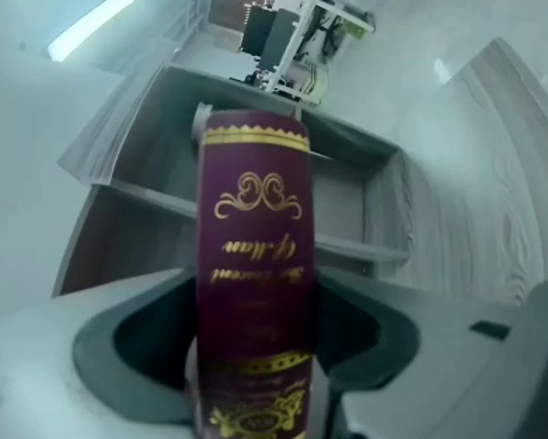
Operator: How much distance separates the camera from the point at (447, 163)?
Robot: roughly 13.0 inches
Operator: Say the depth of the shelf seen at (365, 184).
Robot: roughly 22.1 inches
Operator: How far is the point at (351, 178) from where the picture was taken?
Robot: roughly 22.0 inches
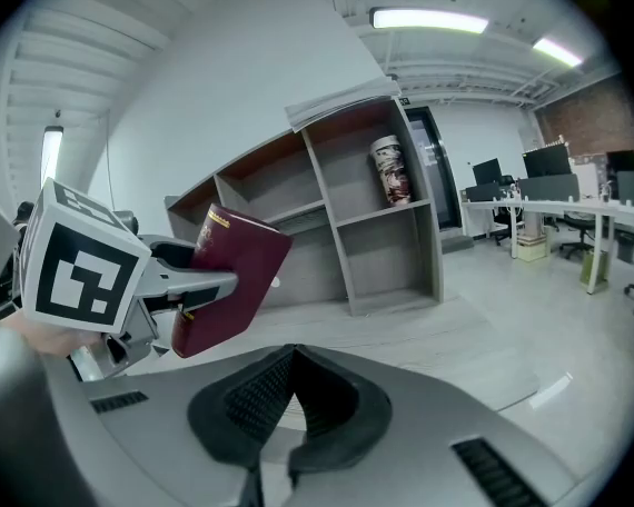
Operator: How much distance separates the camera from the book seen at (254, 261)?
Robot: roughly 7.8 inches
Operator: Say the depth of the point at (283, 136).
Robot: roughly 15.5 inches
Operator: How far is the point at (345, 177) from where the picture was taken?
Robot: roughly 20.3 inches
